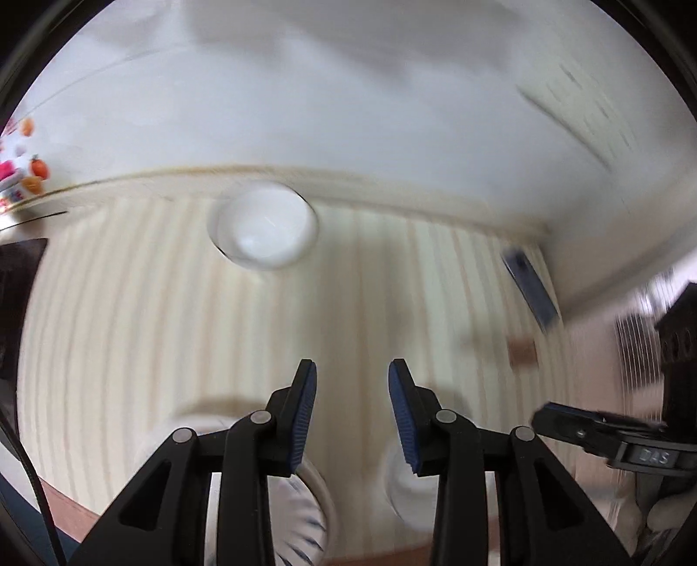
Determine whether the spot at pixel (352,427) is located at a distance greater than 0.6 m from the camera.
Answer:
Nope
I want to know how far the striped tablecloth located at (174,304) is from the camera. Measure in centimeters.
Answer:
About 26.2 cm
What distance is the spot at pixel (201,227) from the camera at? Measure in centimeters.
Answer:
About 30.2 cm
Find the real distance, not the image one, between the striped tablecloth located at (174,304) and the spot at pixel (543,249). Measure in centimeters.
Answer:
About 67.4 cm
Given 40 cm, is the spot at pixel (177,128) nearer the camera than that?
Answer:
Yep
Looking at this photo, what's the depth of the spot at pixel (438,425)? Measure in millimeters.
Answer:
About 67 mm
